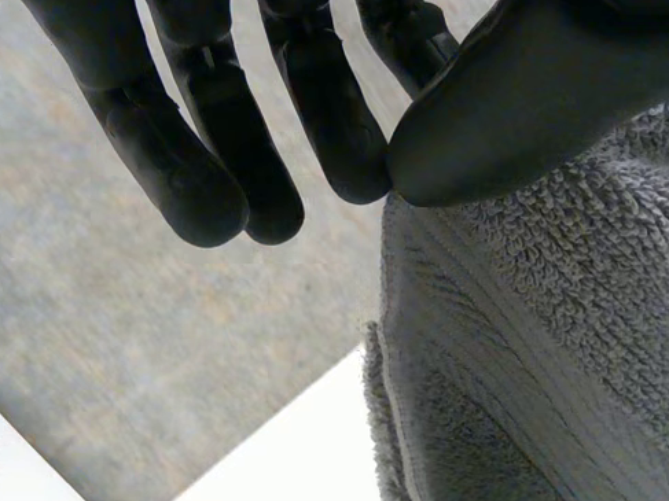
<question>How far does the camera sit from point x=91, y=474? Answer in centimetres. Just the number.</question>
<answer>65.1</answer>
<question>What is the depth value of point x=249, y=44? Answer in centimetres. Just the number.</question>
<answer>65.0</answer>
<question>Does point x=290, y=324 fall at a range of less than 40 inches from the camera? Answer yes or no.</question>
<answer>Yes</answer>
